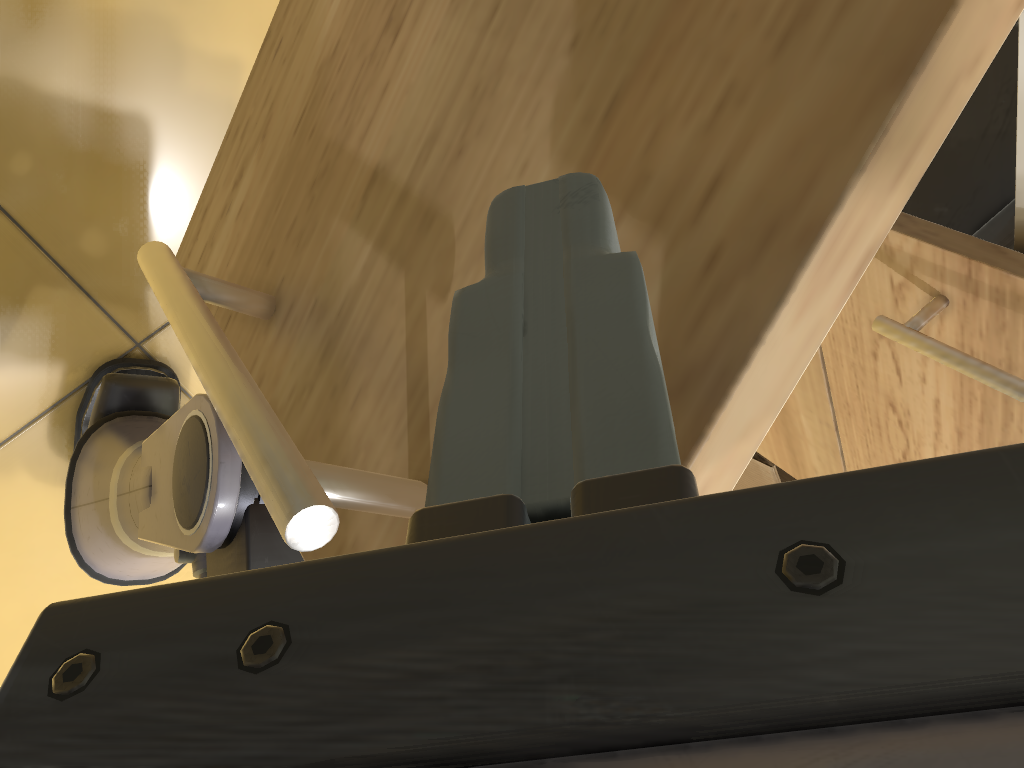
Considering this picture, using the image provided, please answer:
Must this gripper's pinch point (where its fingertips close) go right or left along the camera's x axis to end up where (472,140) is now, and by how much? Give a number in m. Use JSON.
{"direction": "left", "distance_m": 0.020}

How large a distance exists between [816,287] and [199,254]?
302mm

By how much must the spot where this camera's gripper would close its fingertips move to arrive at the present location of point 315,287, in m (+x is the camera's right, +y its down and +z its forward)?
(-0.075, -0.008, 0.129)

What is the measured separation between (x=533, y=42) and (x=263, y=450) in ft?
0.41

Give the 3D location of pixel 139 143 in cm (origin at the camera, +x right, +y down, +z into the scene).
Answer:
(-36.4, -23.5, 81.1)

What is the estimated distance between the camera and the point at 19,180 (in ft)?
2.53

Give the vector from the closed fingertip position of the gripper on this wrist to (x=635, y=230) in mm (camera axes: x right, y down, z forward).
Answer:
(17, -8, 23)

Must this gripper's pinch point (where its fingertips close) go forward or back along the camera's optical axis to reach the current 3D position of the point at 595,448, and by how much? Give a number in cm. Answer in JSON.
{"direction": "back", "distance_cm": 6.3}

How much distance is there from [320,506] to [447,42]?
0.505 ft

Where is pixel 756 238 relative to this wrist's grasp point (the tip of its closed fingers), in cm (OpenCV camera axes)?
(3.6, -0.2, 0.0)

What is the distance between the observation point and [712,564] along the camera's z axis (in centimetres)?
6.2

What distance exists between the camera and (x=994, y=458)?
0.06m

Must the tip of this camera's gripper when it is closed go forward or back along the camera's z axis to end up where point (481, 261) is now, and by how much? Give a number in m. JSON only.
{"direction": "forward", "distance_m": 0.062}

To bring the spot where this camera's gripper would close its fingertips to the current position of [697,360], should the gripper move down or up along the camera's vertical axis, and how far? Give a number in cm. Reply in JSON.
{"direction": "down", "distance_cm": 2.0}

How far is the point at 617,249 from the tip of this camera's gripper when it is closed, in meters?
0.02

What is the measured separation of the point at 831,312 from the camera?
153mm

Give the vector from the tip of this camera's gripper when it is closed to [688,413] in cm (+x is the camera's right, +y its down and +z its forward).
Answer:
(2.4, 3.0, 0.3)

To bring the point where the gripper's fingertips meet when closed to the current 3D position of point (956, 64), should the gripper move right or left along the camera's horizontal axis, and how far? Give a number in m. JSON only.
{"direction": "right", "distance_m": 0.066}

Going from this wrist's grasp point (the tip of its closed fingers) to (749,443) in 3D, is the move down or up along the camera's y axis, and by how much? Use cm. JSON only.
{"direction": "down", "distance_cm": 3.6}

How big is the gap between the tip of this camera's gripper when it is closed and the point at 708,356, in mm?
34
